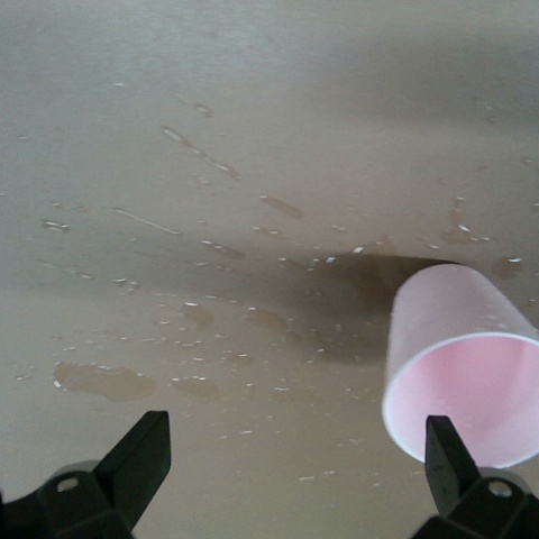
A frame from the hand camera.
The lateral offset of the pink cup at pixel [518, 390] from the gripper fingertips is 10 cm right.
Along the tool axis, the pink cup at pixel [518, 390] sits beyond the tool tip by 4 cm.
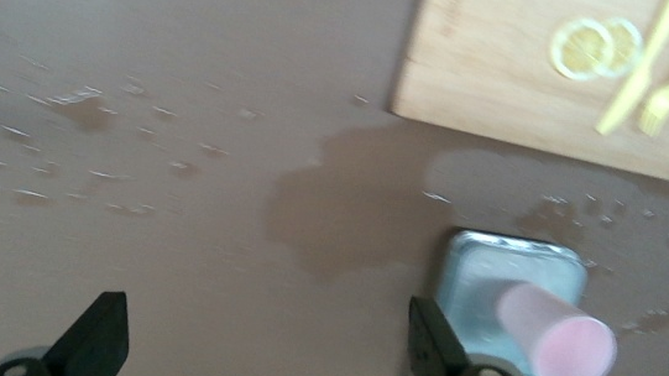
The lateral offset of the pink cup at pixel [569, 346] from the gripper fingertips is 25 cm right.
Along the tool axis, the pink cup at pixel [569, 346] sits beyond the tool tip by 24 cm.
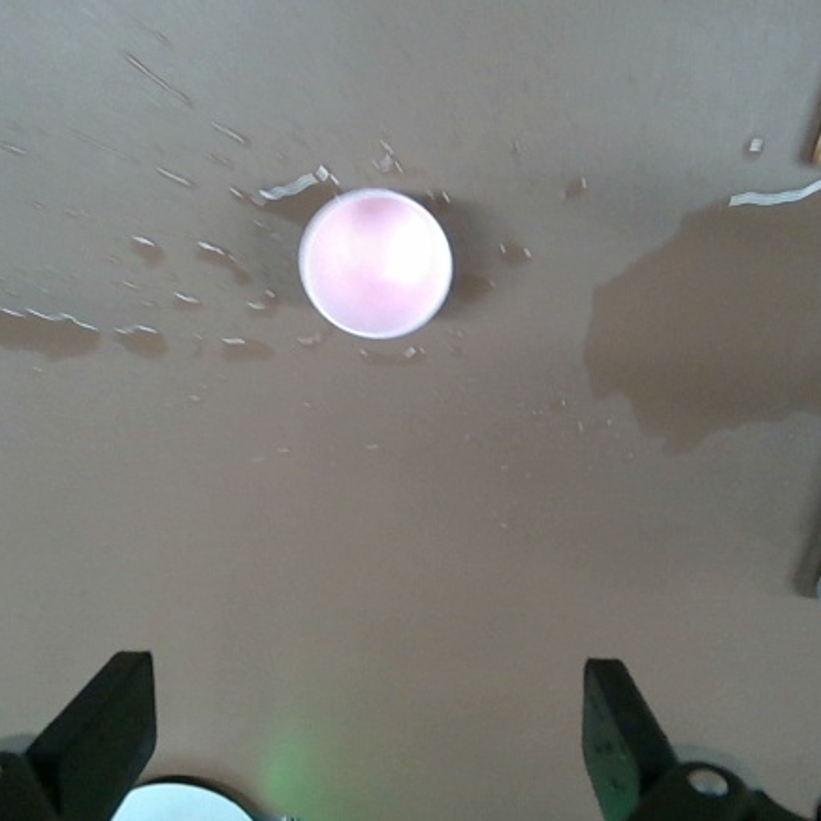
Along the tool axis, the pale pink round-rimmed plastic cup at pixel [375, 255] sits beyond the tool tip by 28 cm.
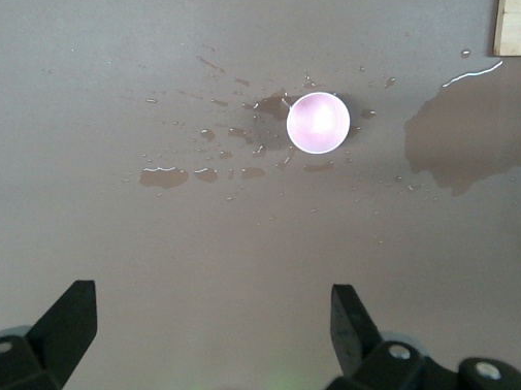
Along the tool axis, the pale pink round-rimmed plastic cup at pixel [320, 119] sits beyond the tool tip by 37 cm.
